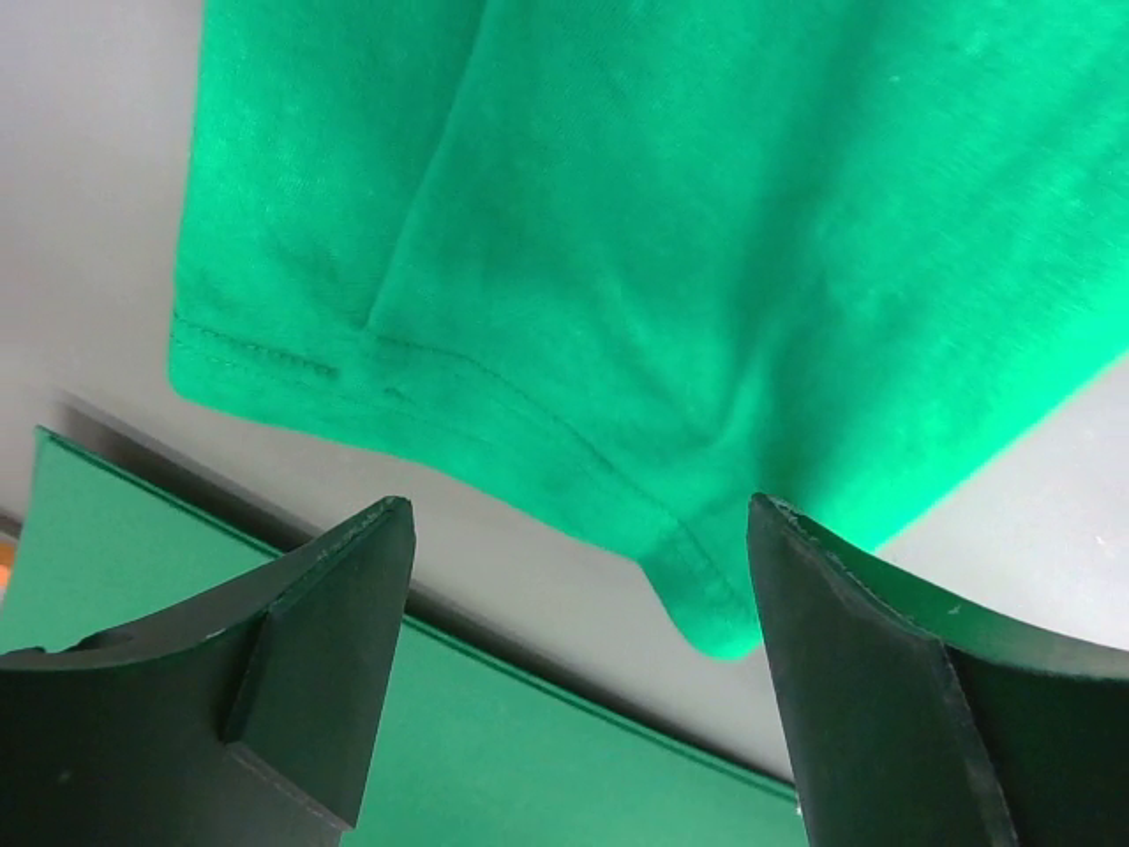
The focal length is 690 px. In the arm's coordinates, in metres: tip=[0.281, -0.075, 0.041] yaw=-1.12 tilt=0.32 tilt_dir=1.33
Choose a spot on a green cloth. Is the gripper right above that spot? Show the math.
Green cloth: at (632, 265)
Going straight down, the gripper lands at: (607, 431)
Gap right in the picture ≈ 0.005 m
Gap up in the picture ≈ 0.044 m
Picture right, in the arm's axes = (cos(yaw), sin(yaw)) = (cos(-1.12), sin(-1.12)) = (0.436, -0.900)
Picture up, in the arm's axes = (-sin(yaw), cos(yaw)) = (0.900, 0.436)
Move = gap right * picture right + gap up * picture up = 0.005 * (0.436, -0.900) + 0.044 * (0.900, 0.436) = (0.042, 0.015) m
Goal = tip + move = (0.281, -0.075) + (0.042, 0.015) = (0.323, -0.060) m
Distance to move = sqrt(0.042^2 + 0.015^2) = 0.045 m
Lined up (within 0.02 m)? 0.045 >= 0.02, so no
